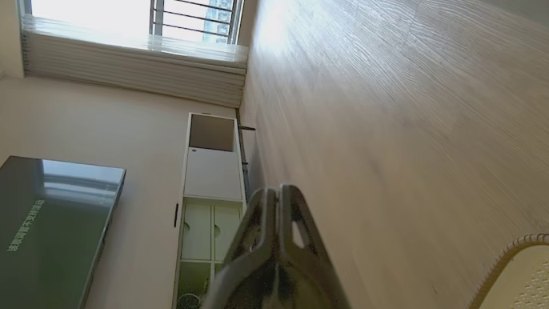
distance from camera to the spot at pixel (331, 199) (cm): 135
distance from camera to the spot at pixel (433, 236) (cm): 79
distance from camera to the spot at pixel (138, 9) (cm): 344
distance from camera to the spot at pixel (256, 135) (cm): 286
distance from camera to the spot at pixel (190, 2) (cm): 349
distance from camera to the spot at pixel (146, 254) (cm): 212
